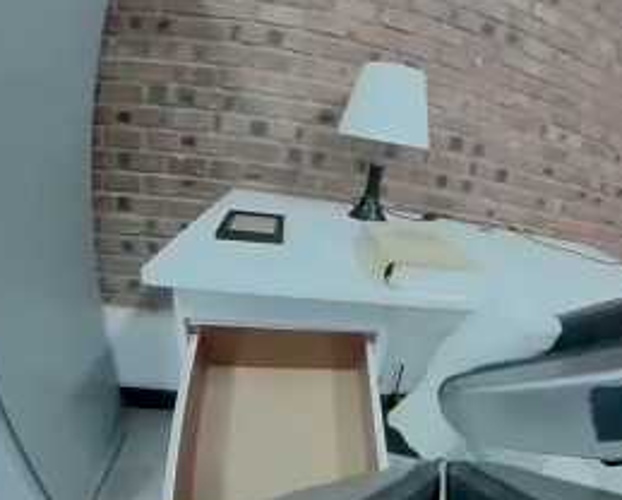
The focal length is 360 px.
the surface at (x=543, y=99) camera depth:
96.3 centimeters
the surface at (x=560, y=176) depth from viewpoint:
104.5 centimeters
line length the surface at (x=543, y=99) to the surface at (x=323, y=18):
70.9 centimeters
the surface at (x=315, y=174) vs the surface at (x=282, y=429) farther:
the surface at (x=315, y=174)
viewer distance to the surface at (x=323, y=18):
90.5 centimeters
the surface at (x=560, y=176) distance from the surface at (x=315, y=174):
82.6 centimeters
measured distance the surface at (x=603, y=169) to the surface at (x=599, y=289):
71.3 centimeters
